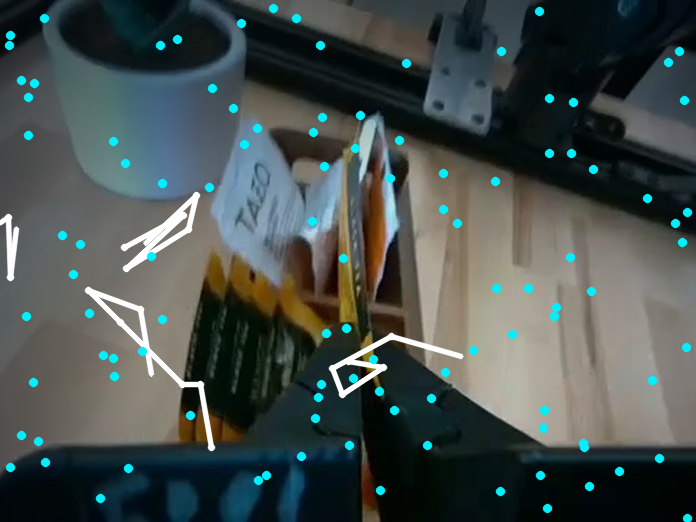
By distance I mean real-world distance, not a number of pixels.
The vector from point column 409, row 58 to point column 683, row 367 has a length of 31.9 cm.
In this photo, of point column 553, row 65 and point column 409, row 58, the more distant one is point column 409, row 58.
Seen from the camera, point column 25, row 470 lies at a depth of 3.4 cm.
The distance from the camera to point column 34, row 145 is 25.9 cm.
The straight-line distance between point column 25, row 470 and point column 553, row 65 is 34.4 cm.
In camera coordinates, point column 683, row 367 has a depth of 27.9 cm.
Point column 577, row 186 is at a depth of 35.7 cm.
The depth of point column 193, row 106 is 22.5 cm.
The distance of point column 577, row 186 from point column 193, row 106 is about 27.9 cm.
